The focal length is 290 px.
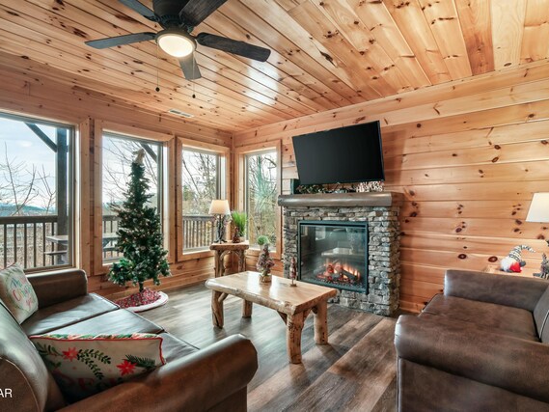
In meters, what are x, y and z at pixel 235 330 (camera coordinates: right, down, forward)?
(-0.38, 1.23, 2.89)

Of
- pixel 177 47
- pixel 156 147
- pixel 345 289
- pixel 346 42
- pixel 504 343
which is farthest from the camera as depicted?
pixel 156 147

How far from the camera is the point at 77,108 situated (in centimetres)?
352

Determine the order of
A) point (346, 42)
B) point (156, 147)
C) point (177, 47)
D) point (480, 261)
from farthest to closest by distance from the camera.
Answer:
point (156, 147)
point (480, 261)
point (346, 42)
point (177, 47)

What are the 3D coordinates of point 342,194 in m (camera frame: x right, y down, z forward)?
(0.84, -0.14, 3.61)

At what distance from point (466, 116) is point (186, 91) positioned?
3.17 m

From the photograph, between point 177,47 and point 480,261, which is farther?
point 480,261

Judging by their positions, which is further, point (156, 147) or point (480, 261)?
point (156, 147)

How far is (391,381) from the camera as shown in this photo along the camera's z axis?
2.06 m

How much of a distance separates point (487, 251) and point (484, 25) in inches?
81.9

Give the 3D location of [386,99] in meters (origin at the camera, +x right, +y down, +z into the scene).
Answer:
(1.39, -1.32, 3.62)

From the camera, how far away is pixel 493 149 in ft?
9.68

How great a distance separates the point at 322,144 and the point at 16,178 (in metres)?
3.59

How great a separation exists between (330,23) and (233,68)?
113 centimetres

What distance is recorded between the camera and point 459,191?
3135 mm

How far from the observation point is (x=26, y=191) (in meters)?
3.36

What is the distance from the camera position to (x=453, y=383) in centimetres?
134

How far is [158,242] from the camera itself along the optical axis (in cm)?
375

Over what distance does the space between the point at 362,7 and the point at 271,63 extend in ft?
3.32

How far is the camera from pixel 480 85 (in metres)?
3.02

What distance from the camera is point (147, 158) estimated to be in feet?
14.4

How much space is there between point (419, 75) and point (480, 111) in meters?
0.74

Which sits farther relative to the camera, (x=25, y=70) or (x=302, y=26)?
(x=25, y=70)
